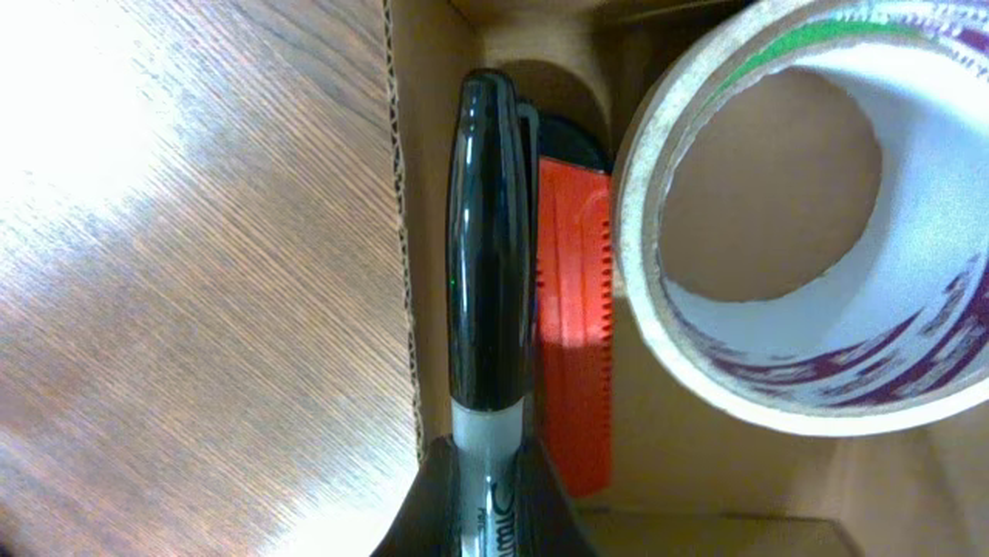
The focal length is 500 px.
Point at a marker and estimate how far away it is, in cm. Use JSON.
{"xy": [492, 194], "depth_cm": 7.5}
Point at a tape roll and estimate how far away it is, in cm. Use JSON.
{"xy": [853, 356], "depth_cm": 12.7}
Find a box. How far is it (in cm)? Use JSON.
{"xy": [730, 488], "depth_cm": 19.9}
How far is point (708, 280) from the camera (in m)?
0.174
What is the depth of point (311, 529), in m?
0.232
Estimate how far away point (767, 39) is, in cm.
9.1
